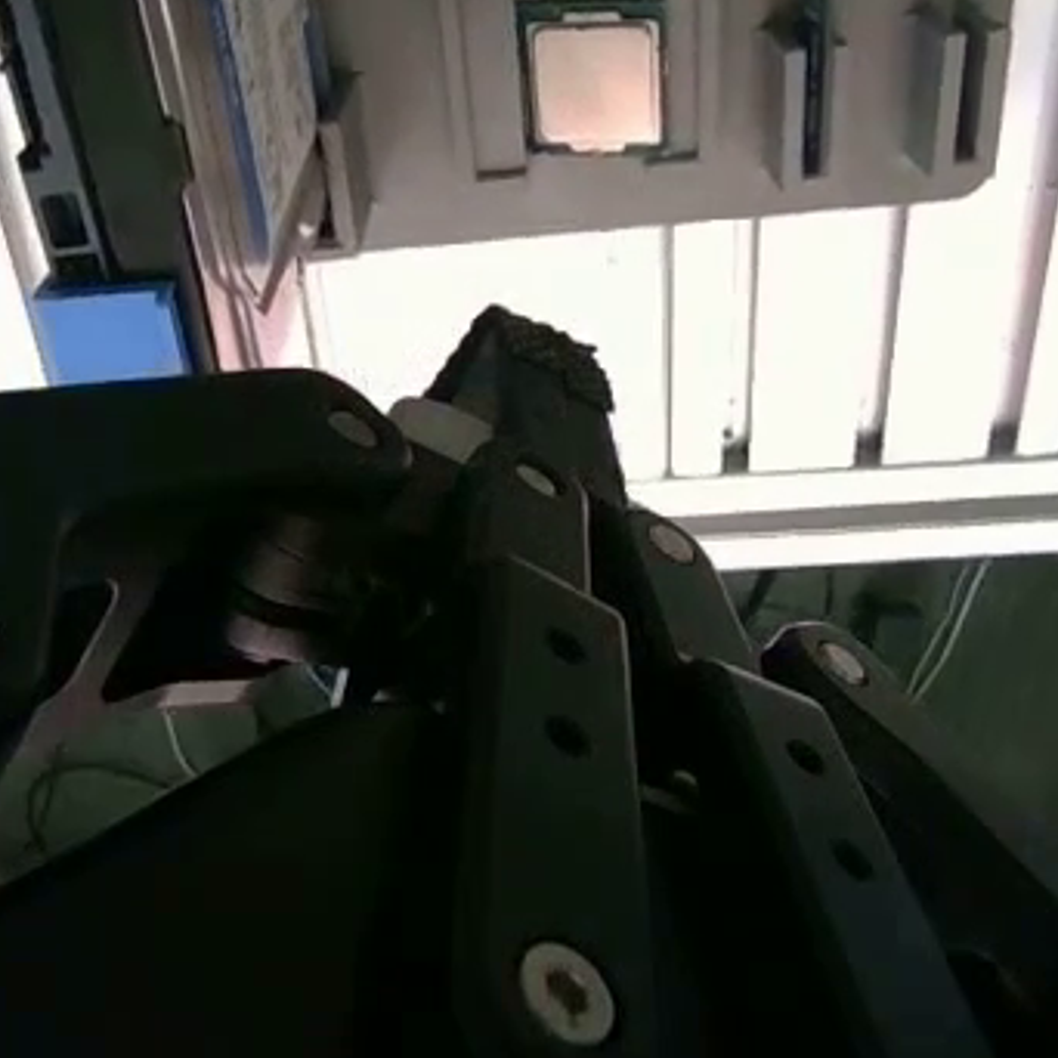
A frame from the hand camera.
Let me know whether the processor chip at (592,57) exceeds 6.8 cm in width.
no
